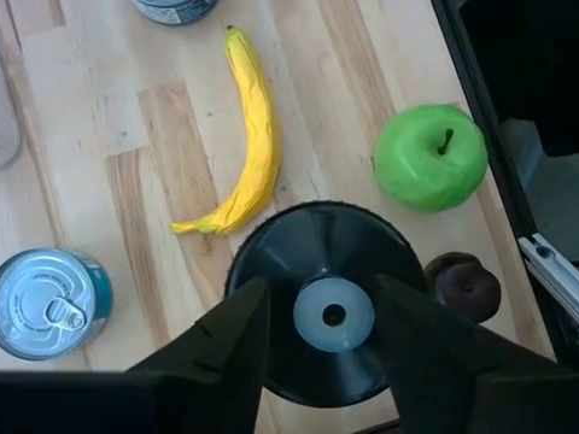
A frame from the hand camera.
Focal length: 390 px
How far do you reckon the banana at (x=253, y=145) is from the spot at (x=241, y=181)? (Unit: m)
0.029m
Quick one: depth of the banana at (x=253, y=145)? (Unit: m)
0.302m
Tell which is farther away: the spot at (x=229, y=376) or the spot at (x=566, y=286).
The spot at (x=566, y=286)
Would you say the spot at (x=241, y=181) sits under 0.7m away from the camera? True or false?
True
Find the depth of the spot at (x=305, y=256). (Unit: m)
0.110m
